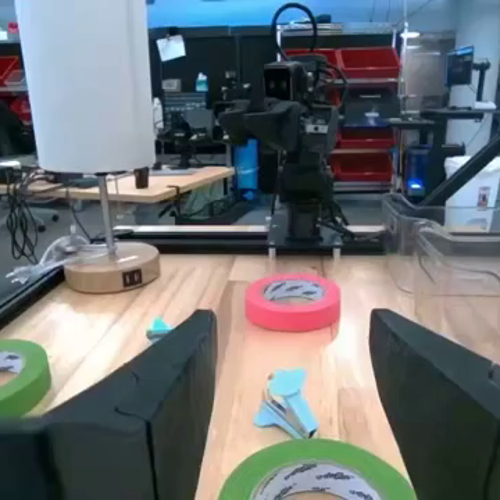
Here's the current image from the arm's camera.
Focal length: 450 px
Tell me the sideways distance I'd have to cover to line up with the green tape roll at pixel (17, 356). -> 24.3 centimetres to the left
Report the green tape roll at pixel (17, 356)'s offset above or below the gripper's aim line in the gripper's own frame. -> 18.5 centimetres down
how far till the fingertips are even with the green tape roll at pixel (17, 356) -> 27.6 centimetres
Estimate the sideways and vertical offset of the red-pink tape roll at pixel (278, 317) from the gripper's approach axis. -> 1.3 centimetres to the right / 18.6 centimetres down
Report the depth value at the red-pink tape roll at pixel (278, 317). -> 51.2 centimetres
